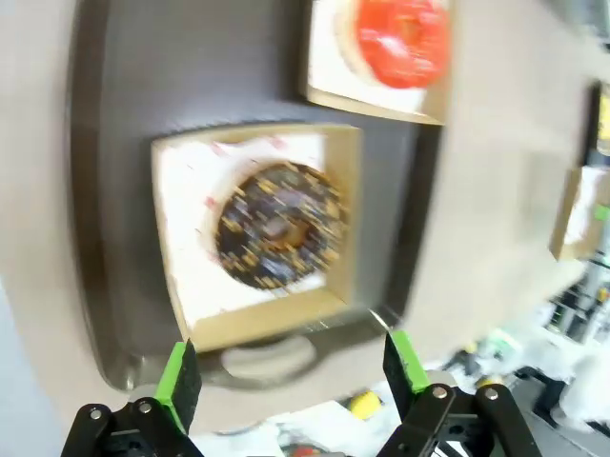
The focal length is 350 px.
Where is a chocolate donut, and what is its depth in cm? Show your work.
Pixel: (280, 228)
Endpoints: (217, 251), (339, 199)
Size in pixels = √((339 - 217)² + (251 - 199)²) = 133 px
True size ≈ 8.9 cm
Depth = focal length × true size / size in pixels = 350 × 8.9 / 133 = 23.4 cm
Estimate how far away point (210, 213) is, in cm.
23.0
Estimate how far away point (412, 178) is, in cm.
30.8
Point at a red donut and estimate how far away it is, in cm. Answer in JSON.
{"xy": [401, 33], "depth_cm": 21.5}
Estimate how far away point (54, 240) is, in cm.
19.7
